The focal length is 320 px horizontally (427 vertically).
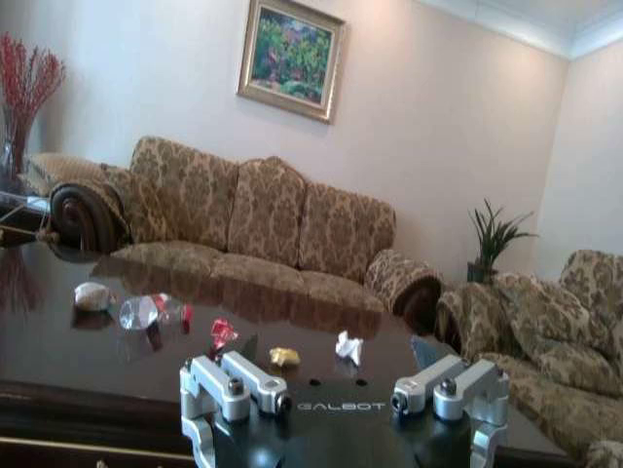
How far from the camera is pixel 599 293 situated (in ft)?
5.414

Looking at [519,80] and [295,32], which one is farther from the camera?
[519,80]

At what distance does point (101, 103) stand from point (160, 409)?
98.24 inches

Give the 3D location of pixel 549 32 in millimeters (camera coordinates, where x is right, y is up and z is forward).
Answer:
(2163, 1415, 2932)

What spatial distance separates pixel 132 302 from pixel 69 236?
124.9cm

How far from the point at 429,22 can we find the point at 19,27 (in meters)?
3.219

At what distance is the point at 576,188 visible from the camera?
2.751m

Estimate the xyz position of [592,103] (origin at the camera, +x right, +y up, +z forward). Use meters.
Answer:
(2.398, 0.862, 2.748)

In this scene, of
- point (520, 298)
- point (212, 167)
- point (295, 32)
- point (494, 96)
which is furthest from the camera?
point (494, 96)

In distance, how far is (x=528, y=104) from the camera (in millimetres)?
2979

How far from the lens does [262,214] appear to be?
2.366m

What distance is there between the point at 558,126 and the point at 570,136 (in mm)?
174

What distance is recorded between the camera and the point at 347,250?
2.431m

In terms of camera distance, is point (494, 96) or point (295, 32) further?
point (494, 96)

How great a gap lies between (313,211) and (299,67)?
3.058 feet

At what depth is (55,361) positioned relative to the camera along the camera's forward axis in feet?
2.077

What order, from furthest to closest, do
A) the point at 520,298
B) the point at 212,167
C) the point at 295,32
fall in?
the point at 295,32 → the point at 212,167 → the point at 520,298

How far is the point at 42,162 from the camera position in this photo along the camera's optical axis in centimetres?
195.0

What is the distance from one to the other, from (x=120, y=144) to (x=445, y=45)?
2811 millimetres

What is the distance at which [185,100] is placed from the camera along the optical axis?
2.527m

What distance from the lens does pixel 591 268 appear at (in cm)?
172.6

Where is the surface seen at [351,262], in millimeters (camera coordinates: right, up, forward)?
(276, -147, 2432)

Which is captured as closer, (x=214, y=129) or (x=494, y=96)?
(x=214, y=129)
